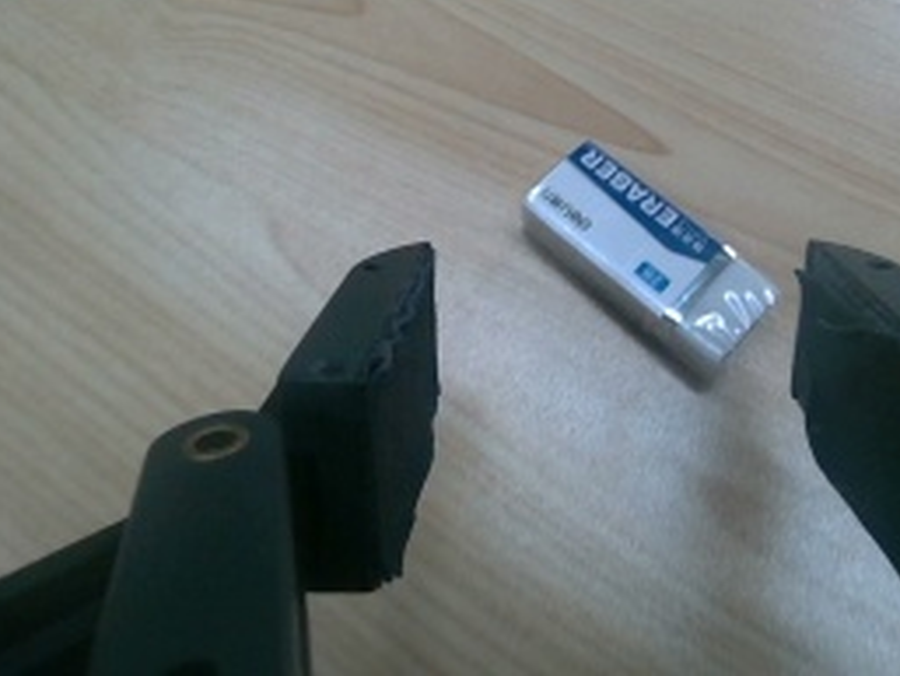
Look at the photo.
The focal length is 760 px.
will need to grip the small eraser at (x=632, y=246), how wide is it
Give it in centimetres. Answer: 1.9 cm
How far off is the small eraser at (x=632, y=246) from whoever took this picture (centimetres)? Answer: 12.6 cm
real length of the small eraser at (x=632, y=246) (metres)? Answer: 0.042 m
